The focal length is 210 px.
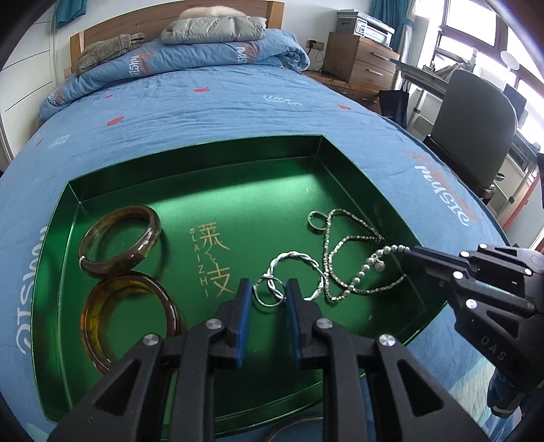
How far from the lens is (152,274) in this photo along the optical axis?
0.131 metres

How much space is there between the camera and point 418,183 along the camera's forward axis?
26.2 cm

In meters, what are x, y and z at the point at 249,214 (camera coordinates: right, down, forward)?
(-0.017, -0.013, 0.176)

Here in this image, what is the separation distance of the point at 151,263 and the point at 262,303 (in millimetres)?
87

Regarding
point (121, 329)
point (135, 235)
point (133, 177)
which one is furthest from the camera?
point (133, 177)

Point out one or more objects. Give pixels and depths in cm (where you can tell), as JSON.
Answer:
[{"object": "small ring", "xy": [314, 220]}, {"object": "green tray", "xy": [189, 164], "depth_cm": 19.3}]

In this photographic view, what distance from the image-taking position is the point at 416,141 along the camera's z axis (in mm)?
418

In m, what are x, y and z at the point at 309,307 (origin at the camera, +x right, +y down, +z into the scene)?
(0.019, 0.036, 0.091)

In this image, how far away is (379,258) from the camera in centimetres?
16.0

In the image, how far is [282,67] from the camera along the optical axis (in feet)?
2.975

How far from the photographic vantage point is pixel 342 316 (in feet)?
0.422

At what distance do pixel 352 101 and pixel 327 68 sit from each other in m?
1.197

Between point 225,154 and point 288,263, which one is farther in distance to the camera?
point 225,154

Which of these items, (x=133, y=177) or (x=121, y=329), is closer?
(x=121, y=329)

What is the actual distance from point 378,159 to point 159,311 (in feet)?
1.124

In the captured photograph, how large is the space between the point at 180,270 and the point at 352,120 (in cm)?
45.6

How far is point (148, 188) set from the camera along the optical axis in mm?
181

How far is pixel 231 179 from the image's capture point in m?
0.200
